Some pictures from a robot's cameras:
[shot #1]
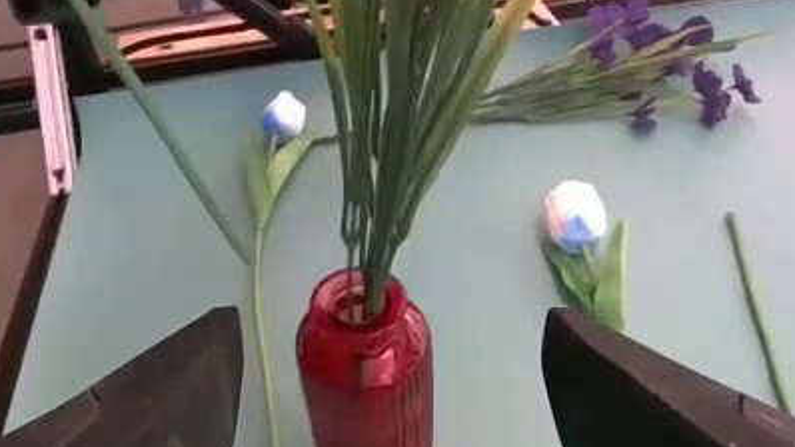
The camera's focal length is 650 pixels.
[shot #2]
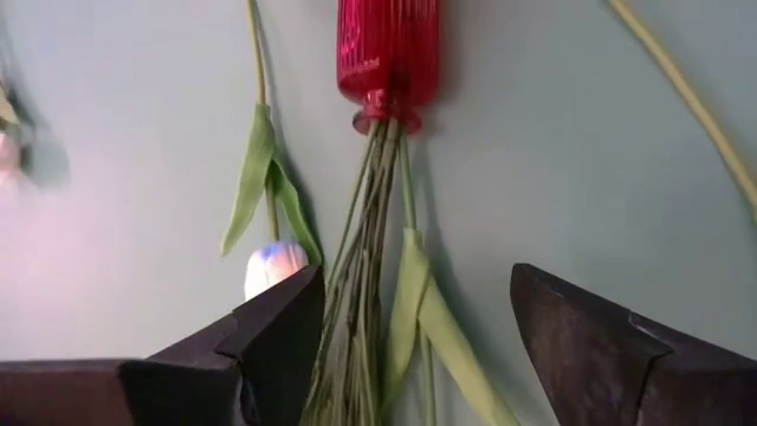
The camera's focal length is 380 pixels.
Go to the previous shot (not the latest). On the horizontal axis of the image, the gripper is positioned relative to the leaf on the left.
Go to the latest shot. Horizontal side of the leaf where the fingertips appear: right
